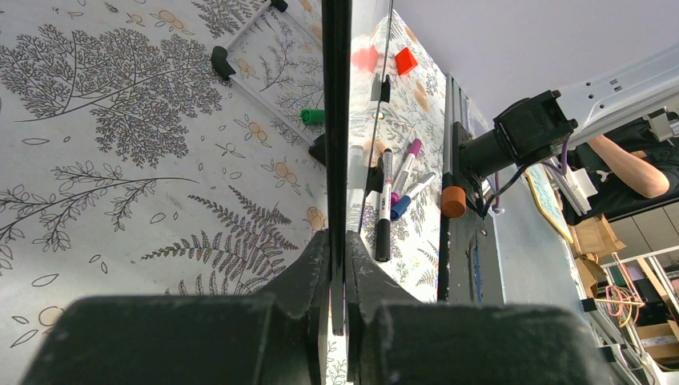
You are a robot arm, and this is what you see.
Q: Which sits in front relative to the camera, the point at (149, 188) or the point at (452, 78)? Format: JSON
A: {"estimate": "point at (149, 188)"}
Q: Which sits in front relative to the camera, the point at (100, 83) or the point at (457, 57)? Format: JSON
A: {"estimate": "point at (100, 83)"}
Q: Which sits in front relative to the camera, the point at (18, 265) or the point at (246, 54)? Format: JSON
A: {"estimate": "point at (18, 265)"}
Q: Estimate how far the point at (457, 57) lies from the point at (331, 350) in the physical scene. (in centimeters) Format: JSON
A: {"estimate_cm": 72.7}
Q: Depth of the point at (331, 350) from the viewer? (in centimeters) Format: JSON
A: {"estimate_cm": 21.4}
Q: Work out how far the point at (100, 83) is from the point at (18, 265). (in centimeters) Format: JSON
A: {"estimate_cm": 10.2}
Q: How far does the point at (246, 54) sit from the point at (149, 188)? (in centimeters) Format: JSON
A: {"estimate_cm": 15.7}
